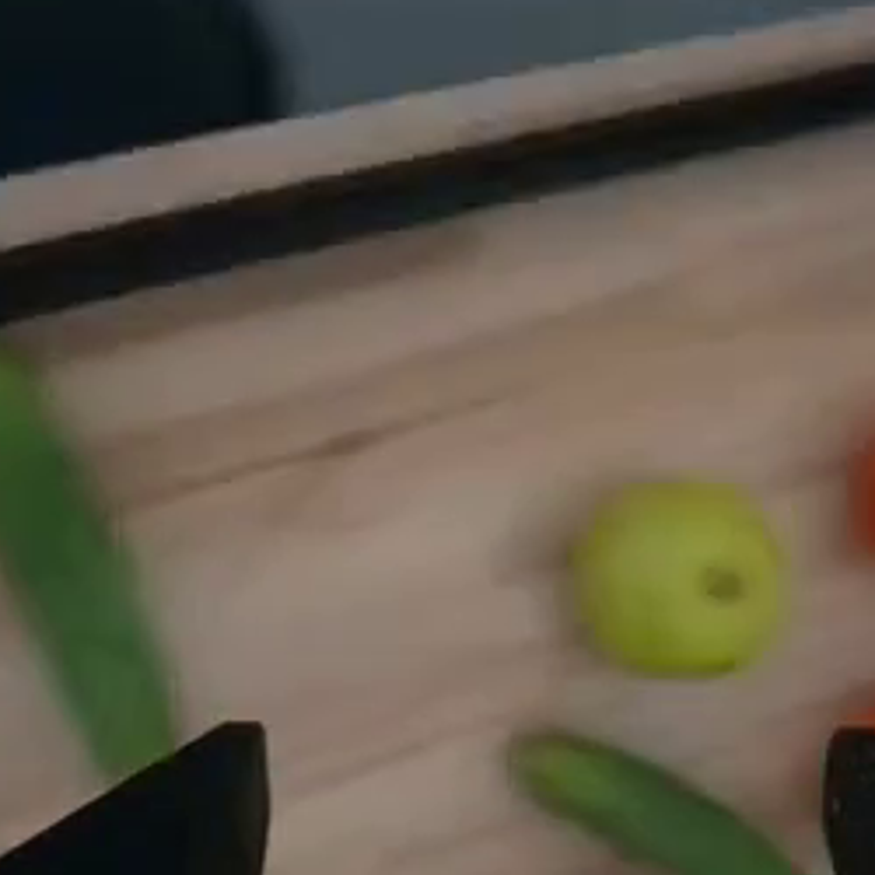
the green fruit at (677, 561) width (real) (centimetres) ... 6.9
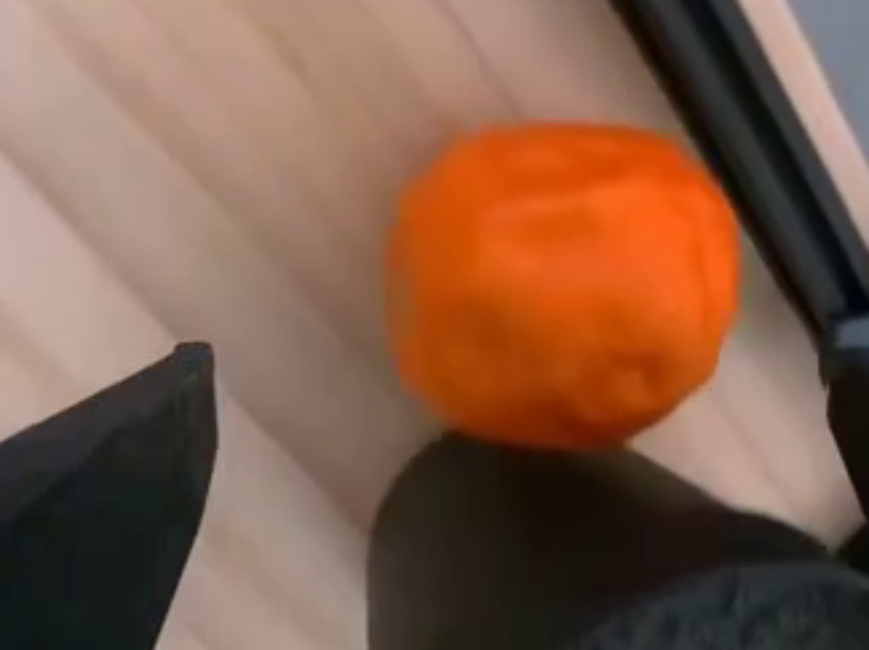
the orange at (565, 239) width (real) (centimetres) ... 7.0
